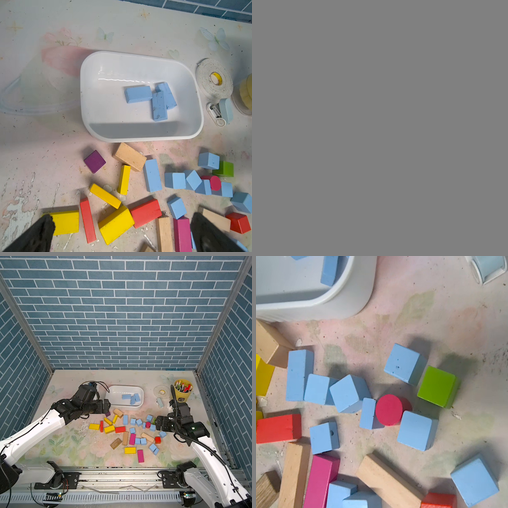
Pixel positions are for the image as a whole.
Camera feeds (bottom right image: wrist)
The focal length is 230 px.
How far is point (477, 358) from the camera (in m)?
0.237
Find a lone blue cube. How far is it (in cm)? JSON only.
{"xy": [474, 480], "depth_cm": 19.8}
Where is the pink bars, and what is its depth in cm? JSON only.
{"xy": [319, 484], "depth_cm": 26.4}
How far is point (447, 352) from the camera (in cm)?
24.8
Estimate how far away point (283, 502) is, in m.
0.279
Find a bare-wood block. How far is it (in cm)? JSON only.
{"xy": [268, 343], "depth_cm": 29.3}
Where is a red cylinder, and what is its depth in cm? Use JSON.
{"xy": [391, 409], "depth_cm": 22.9}
